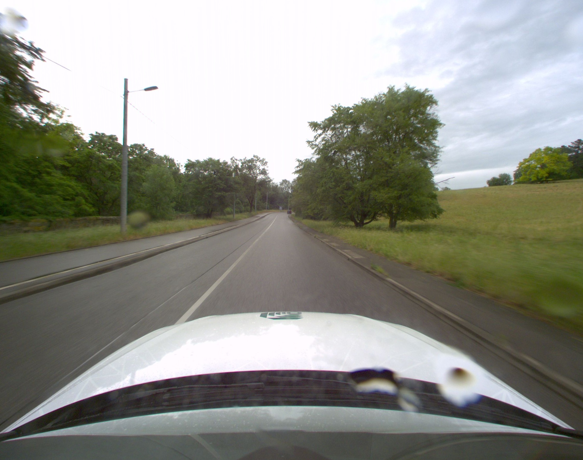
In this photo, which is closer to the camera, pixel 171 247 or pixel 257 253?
pixel 257 253

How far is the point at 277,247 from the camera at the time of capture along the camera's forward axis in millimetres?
12757

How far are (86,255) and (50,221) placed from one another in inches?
326

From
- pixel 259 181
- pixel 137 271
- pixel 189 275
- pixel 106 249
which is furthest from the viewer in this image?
pixel 259 181

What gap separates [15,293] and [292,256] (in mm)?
7383

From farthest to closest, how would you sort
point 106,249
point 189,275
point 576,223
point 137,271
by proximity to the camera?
point 576,223 > point 106,249 > point 137,271 > point 189,275

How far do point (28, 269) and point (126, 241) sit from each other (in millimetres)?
6417

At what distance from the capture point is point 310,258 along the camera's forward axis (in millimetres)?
9502

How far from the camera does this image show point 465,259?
579 cm

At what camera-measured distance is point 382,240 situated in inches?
436

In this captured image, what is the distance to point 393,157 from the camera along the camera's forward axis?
1840 centimetres

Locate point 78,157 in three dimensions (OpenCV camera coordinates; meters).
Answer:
(-21.88, -7.29, 24.51)

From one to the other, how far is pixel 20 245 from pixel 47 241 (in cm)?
179

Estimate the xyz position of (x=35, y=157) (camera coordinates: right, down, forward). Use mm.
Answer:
(-22827, -6312, 21070)

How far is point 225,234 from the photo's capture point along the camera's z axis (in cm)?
2050

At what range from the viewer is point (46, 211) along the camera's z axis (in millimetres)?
14835

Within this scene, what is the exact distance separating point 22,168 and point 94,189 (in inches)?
517

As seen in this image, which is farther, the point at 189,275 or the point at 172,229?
the point at 172,229

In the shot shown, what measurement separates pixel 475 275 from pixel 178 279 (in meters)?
6.52

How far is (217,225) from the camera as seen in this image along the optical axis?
3035 cm

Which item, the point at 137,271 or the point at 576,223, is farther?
the point at 576,223

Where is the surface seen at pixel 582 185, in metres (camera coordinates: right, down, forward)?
(86.35, -13.34, 80.37)

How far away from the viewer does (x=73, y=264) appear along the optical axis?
7.19 meters
